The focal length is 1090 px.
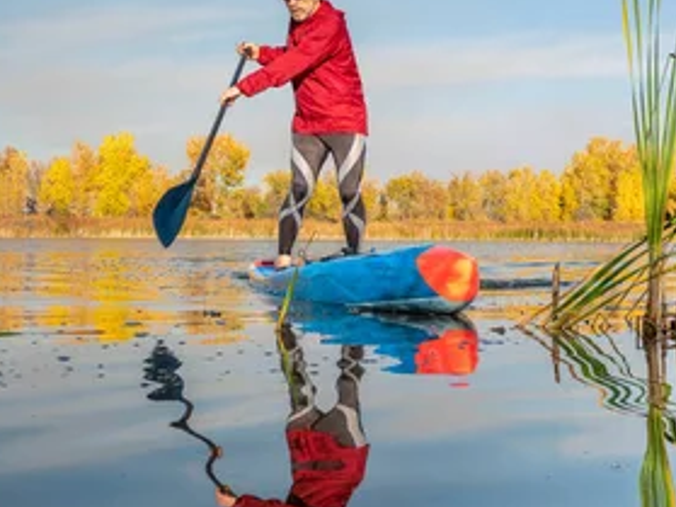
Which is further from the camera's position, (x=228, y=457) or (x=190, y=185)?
(x=190, y=185)

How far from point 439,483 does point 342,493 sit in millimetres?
264

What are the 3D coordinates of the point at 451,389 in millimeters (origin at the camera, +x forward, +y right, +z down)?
(4123, 430, 507)

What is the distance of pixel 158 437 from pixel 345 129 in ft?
18.1

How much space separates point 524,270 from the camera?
15.4m

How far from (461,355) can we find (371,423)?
75.9 inches

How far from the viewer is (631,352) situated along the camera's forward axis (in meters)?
5.30

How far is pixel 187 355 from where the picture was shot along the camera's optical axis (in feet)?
17.1

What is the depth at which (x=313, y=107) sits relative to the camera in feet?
28.0

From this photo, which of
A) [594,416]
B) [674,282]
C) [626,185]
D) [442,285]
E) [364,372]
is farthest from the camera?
[626,185]

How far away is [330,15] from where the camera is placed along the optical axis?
830cm

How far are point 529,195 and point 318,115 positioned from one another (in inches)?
2823

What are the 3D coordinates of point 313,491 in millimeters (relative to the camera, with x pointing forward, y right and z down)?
(2500, -50, 527)

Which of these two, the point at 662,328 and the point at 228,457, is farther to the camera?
the point at 662,328

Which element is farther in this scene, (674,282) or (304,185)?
(674,282)

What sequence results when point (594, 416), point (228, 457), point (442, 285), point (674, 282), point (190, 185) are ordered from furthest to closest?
1. point (674, 282)
2. point (190, 185)
3. point (442, 285)
4. point (594, 416)
5. point (228, 457)

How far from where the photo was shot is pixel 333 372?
15.0 feet

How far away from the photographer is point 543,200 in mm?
78019

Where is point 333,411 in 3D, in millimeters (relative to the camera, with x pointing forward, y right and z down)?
(3589, -11, 505)

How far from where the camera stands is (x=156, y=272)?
14030 millimetres

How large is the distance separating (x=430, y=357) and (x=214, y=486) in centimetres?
264

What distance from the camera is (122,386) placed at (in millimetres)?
4232

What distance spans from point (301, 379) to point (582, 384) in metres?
1.09
